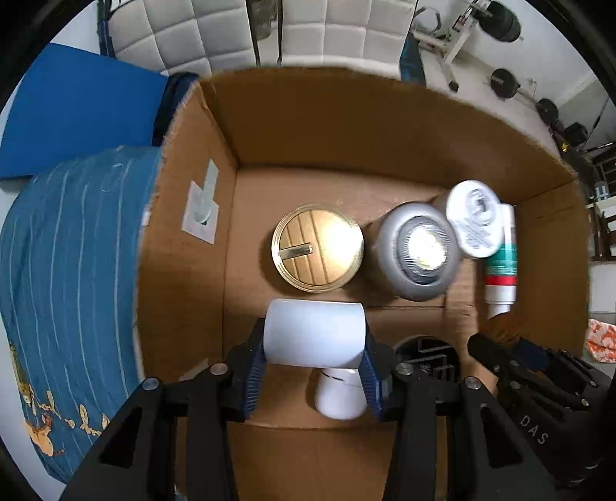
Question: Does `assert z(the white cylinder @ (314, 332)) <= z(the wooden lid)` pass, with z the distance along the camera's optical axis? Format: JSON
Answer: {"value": "yes"}

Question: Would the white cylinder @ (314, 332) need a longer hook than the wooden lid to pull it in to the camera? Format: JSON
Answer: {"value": "no"}

